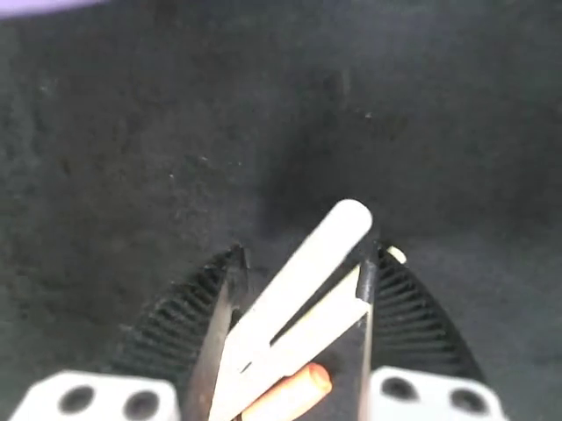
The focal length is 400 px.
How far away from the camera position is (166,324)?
0.097m

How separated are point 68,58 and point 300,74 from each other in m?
0.065

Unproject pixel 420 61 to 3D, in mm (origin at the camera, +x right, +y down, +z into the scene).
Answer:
(38, -39, 107)

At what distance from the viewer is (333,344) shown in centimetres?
15.4

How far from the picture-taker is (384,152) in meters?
0.118

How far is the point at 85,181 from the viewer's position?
128 millimetres

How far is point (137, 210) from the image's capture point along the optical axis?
132 mm

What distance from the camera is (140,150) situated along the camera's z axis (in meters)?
0.122

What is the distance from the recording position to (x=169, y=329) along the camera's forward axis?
0.314 feet

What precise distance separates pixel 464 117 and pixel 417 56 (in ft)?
0.073

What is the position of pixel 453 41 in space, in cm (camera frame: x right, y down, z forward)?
(4.6, -4.3, 10.4)

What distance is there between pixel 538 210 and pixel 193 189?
10.8cm

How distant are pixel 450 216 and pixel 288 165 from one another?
5.4cm

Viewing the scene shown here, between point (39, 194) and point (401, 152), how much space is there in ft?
0.382

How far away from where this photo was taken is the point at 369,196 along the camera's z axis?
125 millimetres

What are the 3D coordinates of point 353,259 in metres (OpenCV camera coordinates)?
(0.027, 0.018, 0.137)

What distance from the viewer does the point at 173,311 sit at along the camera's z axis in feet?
0.333

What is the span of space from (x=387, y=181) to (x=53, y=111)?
4.03 inches
